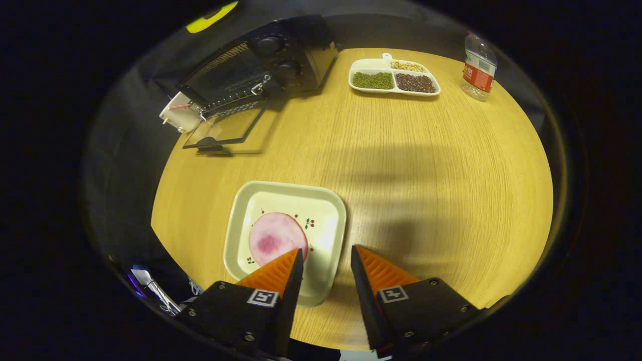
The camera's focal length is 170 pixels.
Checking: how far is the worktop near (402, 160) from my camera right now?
16.0 cm.
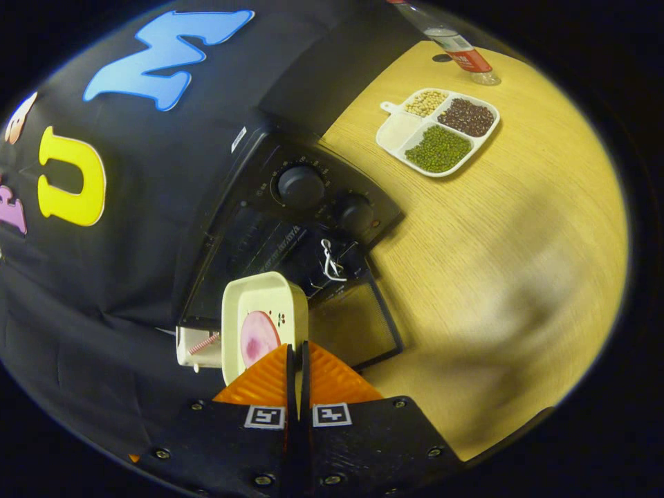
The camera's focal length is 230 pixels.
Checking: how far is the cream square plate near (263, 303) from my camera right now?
17.5 cm.
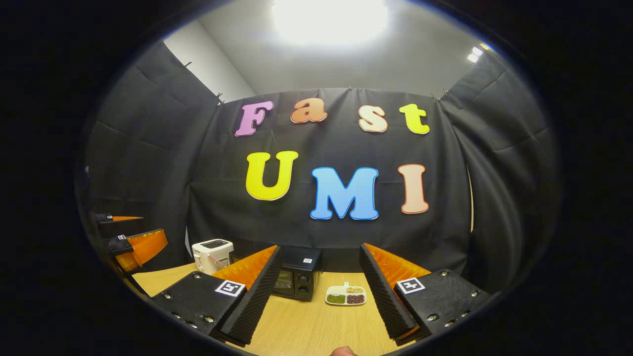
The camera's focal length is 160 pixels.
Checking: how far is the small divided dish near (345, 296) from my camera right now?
45.0 cm.
